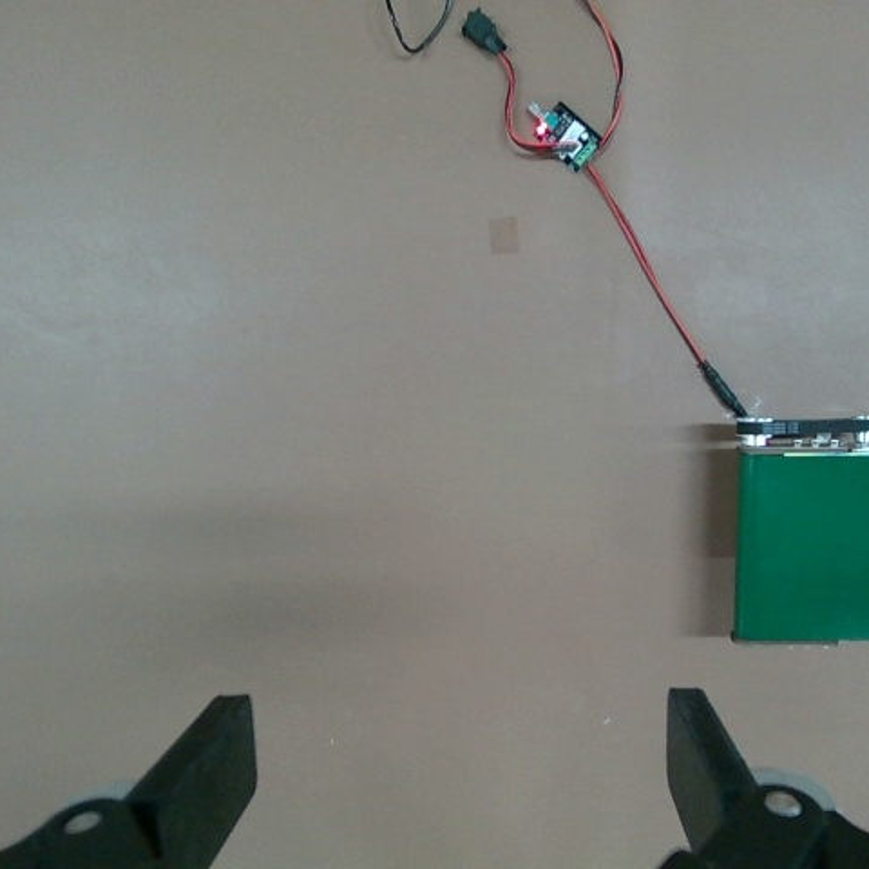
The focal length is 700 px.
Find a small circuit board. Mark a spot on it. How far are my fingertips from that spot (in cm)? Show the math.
Where the fingertips would meet: pixel (465, 707), depth ≈ 16.4 cm
Small circuit board: pixel (562, 125), depth ≈ 57.1 cm
Ahead = object depth − fingertip depth = 57.1 − 16.4 = 40.7 cm
Right of the fingertips ≈ 5.4 cm
Down from the fingertips ≈ -32.1 cm
Distance = √(ahead² + right² + down²) = √(40.7² + 5.4² + (-32.1)²) = 52.1 cm
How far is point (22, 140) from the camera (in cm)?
58.4
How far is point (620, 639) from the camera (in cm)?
62.7
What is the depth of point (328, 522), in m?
0.62
